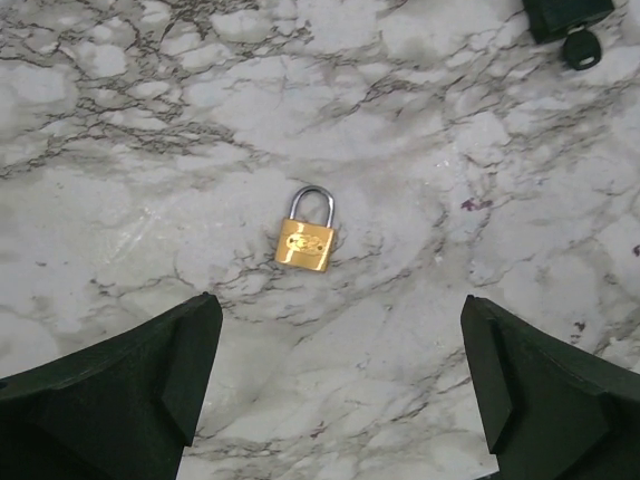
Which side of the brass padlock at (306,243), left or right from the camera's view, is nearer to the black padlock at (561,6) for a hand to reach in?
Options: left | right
right
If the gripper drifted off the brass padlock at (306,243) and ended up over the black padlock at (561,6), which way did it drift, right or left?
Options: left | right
right
